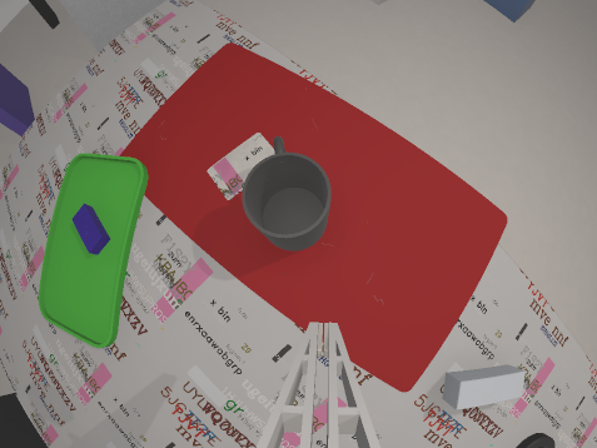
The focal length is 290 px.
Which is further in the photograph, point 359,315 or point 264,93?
point 264,93

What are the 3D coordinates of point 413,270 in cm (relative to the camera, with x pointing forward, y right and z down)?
(32.6, 13.5, 5.6)

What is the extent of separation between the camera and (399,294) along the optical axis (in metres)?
0.322

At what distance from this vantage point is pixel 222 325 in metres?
0.327

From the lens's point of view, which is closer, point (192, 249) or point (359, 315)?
point (359, 315)

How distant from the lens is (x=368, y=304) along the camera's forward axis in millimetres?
322

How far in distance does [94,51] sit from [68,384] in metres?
1.863

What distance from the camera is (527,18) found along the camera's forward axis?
119.6cm

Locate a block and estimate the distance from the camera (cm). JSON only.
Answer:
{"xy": [483, 386], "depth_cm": 25.1}

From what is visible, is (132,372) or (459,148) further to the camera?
(459,148)

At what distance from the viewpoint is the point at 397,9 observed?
3.954ft

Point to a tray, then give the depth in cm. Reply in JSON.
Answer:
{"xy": [78, 274], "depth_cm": 34.7}

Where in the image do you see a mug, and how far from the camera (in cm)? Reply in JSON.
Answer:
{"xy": [288, 198], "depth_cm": 34.9}

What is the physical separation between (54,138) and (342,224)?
0.547m

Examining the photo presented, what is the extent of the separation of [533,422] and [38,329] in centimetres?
79.3

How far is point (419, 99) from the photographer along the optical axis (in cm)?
107.5

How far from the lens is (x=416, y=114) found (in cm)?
106.0

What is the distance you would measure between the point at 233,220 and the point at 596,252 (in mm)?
1589

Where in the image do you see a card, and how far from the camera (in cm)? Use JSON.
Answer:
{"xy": [239, 164], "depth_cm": 36.6}

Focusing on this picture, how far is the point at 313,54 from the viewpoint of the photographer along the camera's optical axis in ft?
3.774

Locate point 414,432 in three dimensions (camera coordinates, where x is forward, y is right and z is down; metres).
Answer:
(0.283, 0.139, 0.263)
